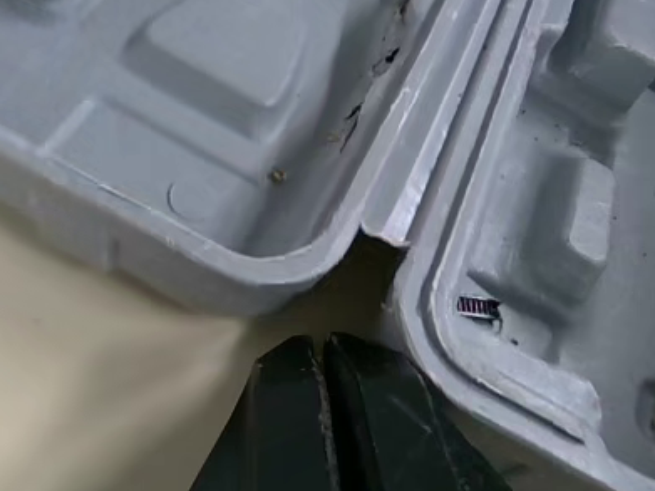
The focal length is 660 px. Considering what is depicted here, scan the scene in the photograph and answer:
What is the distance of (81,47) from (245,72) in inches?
1.07

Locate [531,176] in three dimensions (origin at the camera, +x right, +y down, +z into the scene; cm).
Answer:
(3.9, -1.3, 13.0)

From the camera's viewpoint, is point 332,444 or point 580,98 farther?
point 580,98

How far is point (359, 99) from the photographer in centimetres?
11.4

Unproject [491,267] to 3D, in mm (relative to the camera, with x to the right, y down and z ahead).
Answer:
(28, 4, 115)

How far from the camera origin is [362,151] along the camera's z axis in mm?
94

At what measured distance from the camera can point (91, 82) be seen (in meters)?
0.104

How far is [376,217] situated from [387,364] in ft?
0.071

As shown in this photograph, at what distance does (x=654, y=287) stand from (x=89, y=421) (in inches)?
4.03

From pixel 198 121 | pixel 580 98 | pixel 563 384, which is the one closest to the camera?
pixel 563 384

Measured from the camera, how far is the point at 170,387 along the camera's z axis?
9.2 cm

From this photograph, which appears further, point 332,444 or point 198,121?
point 198,121

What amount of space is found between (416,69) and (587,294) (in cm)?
4.9

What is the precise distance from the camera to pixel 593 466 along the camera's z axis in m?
0.079

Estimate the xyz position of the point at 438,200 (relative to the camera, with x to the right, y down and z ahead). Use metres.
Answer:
(0.015, -0.006, 0.091)

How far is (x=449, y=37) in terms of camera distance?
0.109 metres

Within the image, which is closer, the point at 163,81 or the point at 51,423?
the point at 51,423

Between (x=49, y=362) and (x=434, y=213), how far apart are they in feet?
0.189

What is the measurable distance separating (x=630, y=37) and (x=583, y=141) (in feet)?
0.075

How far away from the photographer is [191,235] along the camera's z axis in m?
0.075

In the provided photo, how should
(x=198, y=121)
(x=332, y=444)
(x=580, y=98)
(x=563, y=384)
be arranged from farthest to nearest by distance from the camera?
(x=580, y=98), (x=198, y=121), (x=563, y=384), (x=332, y=444)

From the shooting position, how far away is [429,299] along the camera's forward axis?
8.2 cm

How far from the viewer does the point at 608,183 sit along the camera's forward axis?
0.408ft
